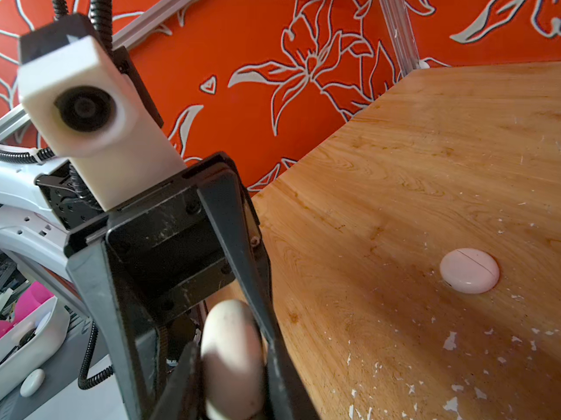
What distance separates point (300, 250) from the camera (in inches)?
20.15

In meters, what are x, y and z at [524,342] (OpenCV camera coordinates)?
(0.209, 0.107, 0.302)

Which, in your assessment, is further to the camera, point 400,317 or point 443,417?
point 400,317

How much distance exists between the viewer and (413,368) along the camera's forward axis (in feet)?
1.05

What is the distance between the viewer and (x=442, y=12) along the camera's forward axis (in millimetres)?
694

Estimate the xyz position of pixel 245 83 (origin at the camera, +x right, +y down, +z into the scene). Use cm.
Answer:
(-8.7, -28.4, 67.7)

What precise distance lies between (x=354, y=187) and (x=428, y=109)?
9.49 inches

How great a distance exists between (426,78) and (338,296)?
579 millimetres

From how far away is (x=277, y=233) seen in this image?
57.4 cm

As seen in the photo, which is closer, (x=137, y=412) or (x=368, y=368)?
(x=137, y=412)

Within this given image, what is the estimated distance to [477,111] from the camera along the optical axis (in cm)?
56.8

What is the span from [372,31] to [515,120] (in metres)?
0.42

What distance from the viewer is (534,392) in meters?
0.28

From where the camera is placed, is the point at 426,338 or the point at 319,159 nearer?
the point at 426,338

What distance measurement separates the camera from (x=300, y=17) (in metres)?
0.68

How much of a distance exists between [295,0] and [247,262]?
722mm

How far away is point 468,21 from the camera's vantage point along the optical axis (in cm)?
66.4

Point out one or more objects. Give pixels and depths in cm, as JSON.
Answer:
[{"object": "charging case", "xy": [232, 344], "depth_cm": 8.2}, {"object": "round pinkish-white case", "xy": [470, 270], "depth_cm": 34.5}]
